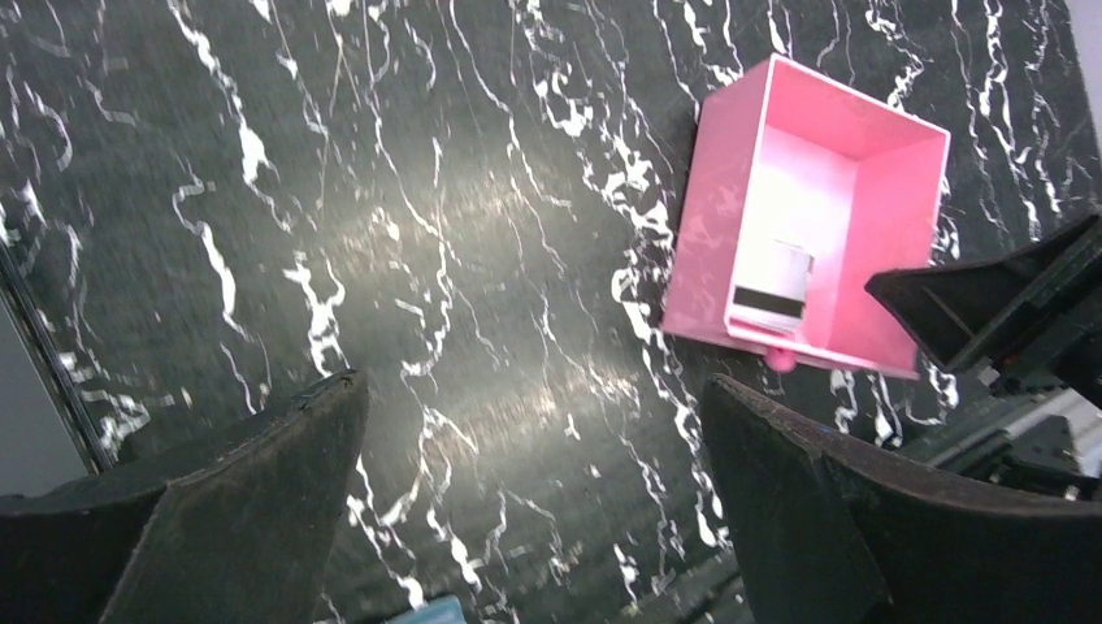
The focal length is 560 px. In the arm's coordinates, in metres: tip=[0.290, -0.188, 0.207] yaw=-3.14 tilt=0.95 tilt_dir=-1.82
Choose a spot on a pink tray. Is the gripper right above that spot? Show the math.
Pink tray: pixel (816, 169)
Where the gripper would land: (427, 356)
Error right in the image ≈ 0.288 m
Error up in the image ≈ 0.138 m
Image right, in the arm's axes = (cos(yaw), sin(yaw)) = (cos(-3.14), sin(-3.14)) = (-1.000, -0.002)
Image up, in the arm's axes = (-sin(yaw), cos(yaw)) = (0.002, -1.000)
Move = error right × image right + error up × image up = 0.288 × (-1.000, -0.002) + 0.138 × (0.002, -1.000) = (-0.288, -0.139) m
Goal = tip + move = (0.290, -0.188) + (-0.288, -0.139) = (0.002, -0.327) m
Distance to move = √((-0.288)² + (-0.139)²) = 0.320 m
Lined up (within 0.02 m)? 0.320 ≥ 0.02, so no
